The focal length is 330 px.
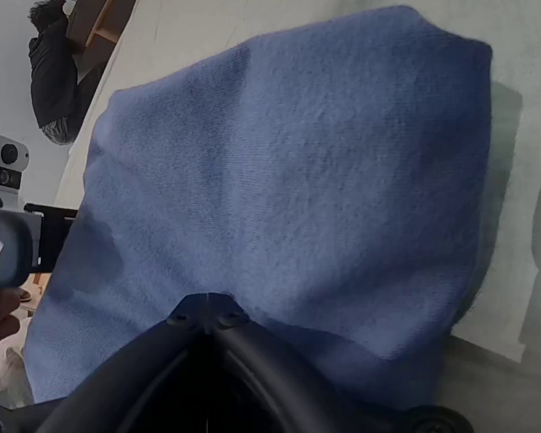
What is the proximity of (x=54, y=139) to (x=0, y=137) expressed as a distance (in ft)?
5.761

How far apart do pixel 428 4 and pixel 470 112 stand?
3.7 cm

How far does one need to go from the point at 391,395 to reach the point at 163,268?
0.097 m

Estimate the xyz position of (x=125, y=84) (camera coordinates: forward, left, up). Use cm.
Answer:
(46.3, 23.1, 21.0)

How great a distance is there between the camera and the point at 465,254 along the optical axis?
0.087 metres

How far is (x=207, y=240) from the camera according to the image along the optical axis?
120mm

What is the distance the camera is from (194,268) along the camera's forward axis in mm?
125

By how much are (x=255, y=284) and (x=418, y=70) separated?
82 millimetres

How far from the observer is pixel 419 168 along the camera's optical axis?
0.086 meters

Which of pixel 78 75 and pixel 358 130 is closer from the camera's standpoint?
pixel 358 130

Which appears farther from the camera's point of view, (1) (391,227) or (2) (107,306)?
(2) (107,306)

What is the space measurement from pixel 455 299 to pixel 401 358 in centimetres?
2.3

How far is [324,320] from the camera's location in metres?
0.100

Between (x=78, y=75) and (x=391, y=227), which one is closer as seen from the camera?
(x=391, y=227)

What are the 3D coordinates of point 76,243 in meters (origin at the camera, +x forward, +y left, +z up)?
(0.145, 0.096, -0.017)

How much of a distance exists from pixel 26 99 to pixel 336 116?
2373 mm

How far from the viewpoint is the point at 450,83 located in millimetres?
80

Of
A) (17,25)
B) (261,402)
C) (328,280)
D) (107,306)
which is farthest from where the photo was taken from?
(17,25)

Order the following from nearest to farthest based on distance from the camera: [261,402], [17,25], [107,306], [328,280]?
[261,402]
[328,280]
[107,306]
[17,25]

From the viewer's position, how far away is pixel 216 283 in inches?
4.74

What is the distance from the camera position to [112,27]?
1.152 meters

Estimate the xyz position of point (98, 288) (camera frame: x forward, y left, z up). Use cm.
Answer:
(13.8, 7.8, -3.7)

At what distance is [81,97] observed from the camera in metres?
1.492
